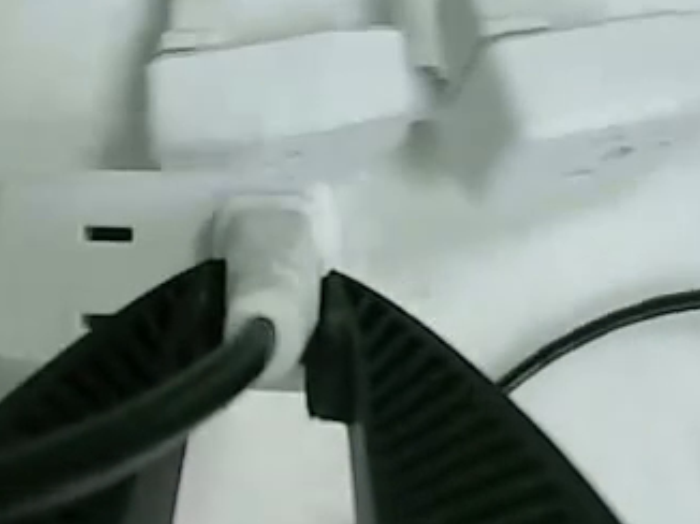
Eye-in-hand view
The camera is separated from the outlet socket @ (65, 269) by 142 mm.
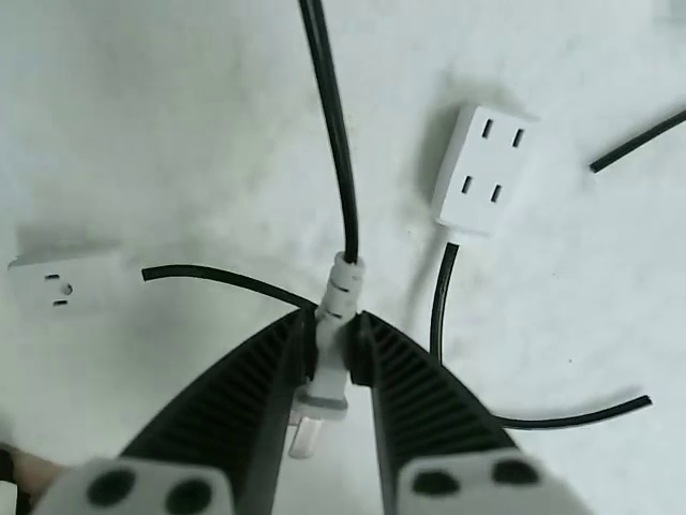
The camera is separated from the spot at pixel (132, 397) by 248 mm.
